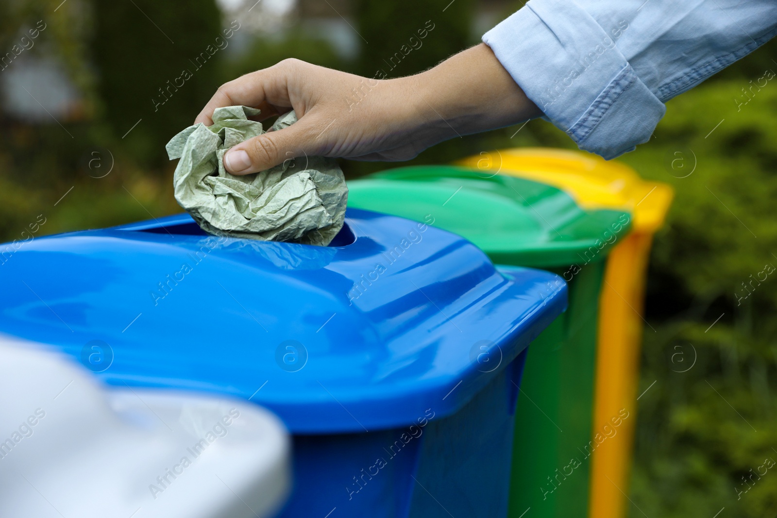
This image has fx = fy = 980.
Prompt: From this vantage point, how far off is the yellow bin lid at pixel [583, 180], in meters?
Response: 1.507 meters

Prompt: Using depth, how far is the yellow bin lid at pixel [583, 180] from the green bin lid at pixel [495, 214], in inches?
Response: 15.5 inches

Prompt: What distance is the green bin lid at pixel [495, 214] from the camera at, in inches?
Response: 45.7 inches

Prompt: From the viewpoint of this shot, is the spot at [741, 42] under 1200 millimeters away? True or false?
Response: true

